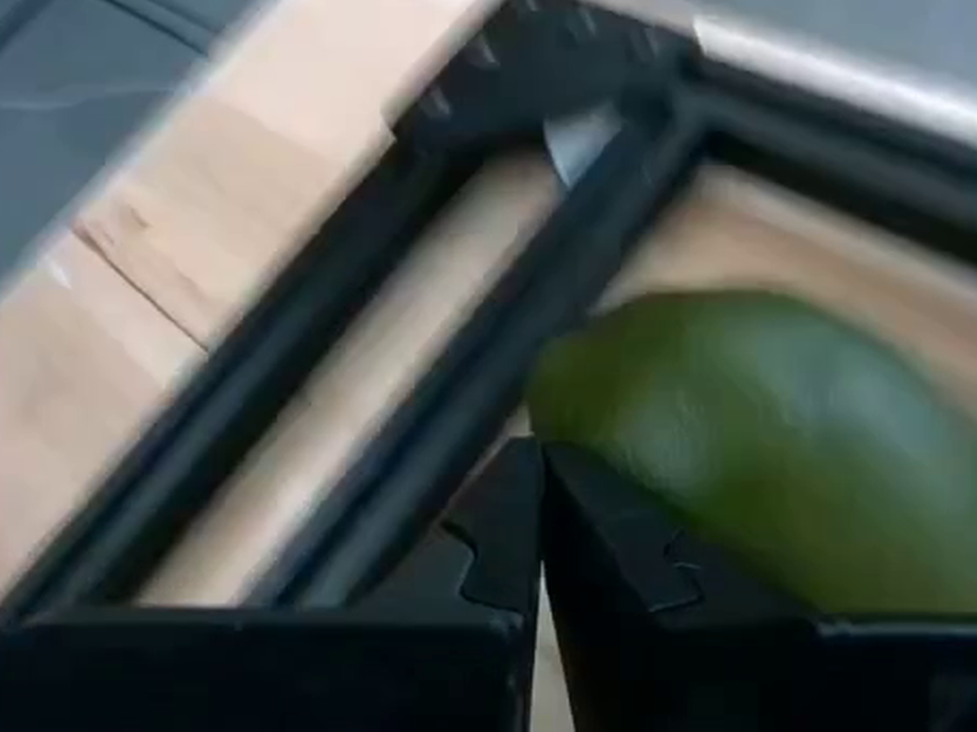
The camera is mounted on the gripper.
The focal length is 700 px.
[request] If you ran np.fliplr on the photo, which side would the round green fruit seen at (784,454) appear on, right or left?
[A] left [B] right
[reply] A
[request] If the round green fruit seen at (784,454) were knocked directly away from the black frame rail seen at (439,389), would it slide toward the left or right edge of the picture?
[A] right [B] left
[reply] A
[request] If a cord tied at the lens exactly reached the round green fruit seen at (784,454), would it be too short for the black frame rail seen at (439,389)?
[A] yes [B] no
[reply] A
